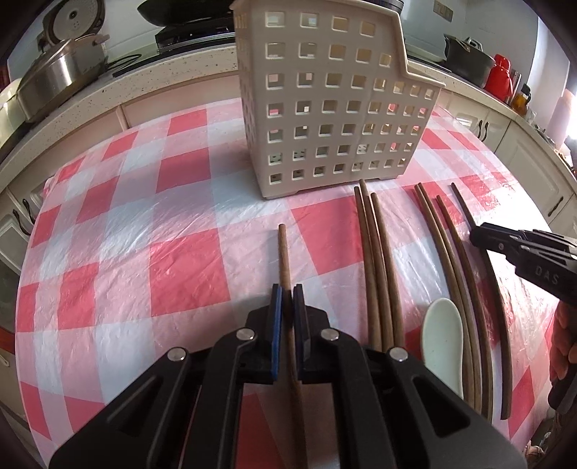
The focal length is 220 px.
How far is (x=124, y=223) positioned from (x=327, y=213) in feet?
0.583

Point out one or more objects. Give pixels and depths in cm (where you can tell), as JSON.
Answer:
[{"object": "speckled counter", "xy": [108, 87]}, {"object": "cream perforated utensil basket", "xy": [325, 108], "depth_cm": 12.1}, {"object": "red flask", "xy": [500, 76]}, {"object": "white spoon", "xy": [444, 343], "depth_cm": 10.0}, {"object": "brown wooden chopstick", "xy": [283, 253], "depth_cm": 14.6}]

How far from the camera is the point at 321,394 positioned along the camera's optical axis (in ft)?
0.327

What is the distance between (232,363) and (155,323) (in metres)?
0.089

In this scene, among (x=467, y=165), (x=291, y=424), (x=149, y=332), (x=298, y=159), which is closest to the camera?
(x=291, y=424)

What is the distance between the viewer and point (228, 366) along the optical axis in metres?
0.060

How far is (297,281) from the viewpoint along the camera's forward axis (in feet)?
0.454

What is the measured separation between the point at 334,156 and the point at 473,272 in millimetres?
156

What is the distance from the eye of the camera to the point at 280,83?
0.098 m

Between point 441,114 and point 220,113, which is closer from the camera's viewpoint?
point 220,113

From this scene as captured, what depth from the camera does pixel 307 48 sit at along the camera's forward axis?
3.31 inches

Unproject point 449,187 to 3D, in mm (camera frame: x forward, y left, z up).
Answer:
(201, -185, 57)

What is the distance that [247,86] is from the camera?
0.114 meters

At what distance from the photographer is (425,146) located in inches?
9.78

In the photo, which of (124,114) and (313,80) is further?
(124,114)

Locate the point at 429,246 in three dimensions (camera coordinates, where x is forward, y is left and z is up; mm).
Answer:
(155, -115, -8)

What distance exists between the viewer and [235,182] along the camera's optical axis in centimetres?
18.8

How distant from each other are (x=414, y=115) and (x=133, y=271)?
245 millimetres
